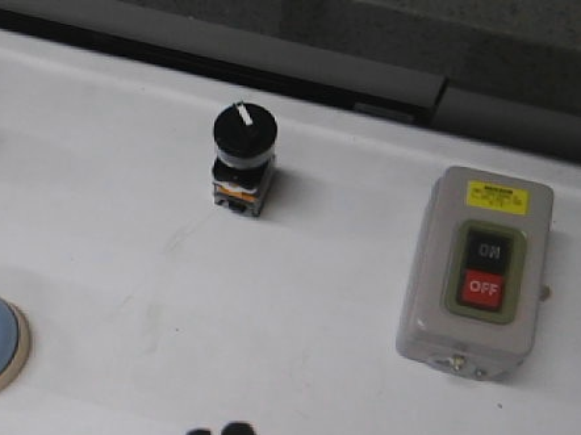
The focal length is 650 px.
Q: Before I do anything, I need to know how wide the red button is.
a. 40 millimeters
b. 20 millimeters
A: b.
